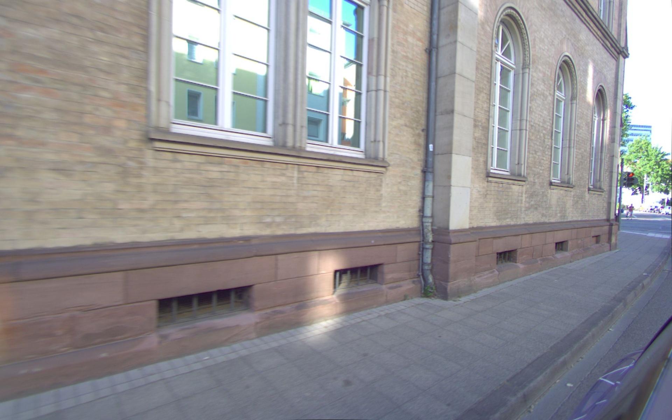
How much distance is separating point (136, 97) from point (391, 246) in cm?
323

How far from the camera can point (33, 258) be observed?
90.5 inches

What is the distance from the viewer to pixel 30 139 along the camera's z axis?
2289 millimetres

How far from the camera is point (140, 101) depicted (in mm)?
2697

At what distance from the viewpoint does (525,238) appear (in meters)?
6.50

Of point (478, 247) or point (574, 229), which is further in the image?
point (574, 229)

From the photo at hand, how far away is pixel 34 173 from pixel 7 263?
22.6 inches

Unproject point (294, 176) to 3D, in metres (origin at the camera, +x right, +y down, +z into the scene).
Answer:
(-0.39, -0.30, 3.64)

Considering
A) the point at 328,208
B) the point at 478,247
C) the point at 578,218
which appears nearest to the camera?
the point at 328,208

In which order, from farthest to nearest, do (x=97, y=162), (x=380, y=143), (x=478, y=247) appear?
(x=478, y=247), (x=380, y=143), (x=97, y=162)

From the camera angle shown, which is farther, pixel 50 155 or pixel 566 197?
pixel 566 197

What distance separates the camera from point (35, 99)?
2.30 metres

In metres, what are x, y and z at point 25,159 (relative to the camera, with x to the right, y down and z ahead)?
(-2.01, -0.29, 2.28)

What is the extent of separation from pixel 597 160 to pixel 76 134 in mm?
12496

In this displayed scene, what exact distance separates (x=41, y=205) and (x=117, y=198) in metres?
0.45

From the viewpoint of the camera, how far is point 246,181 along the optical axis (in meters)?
3.29

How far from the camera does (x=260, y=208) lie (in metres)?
3.41

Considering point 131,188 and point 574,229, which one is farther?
point 574,229

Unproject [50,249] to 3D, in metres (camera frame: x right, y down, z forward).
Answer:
(-1.91, 0.28, 2.36)

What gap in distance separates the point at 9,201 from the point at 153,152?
928mm

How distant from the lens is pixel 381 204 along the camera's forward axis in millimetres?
4520

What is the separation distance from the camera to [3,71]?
2.20 metres

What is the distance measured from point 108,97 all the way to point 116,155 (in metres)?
0.41
